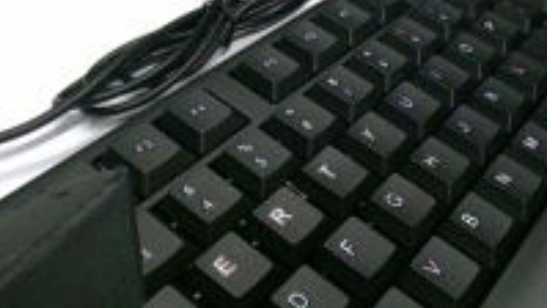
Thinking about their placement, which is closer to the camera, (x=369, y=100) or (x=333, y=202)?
(x=333, y=202)

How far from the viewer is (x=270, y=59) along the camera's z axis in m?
0.189

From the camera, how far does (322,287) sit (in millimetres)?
138

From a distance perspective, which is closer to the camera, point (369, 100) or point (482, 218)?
point (482, 218)

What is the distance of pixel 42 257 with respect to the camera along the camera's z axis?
0.073 m

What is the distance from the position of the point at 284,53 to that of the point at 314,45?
0.034 ft

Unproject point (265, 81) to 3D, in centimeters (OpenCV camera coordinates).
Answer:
(-0.2, -2.2, 18.3)

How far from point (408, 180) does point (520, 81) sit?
0.195 ft

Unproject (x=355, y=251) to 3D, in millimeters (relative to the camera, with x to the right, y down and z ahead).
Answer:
(20, 24, 145)

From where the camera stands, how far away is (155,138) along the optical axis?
0.542ft

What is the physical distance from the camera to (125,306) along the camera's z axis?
9.2 cm

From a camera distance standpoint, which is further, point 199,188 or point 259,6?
point 259,6

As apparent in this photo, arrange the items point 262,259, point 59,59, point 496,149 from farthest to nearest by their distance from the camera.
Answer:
point 59,59 → point 496,149 → point 262,259

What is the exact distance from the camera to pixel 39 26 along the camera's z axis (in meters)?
0.232

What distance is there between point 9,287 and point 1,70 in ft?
0.542

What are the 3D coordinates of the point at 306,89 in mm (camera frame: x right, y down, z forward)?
(11, -20, 186)

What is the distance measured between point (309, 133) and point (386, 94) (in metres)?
0.035

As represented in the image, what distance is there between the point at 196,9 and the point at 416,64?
0.269ft

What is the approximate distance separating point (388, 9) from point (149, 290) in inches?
5.06

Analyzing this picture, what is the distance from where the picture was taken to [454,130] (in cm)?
17.3

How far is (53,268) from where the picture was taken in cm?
7.5

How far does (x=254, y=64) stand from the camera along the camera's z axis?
7.37 inches

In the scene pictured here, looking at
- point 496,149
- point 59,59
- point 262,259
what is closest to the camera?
point 262,259
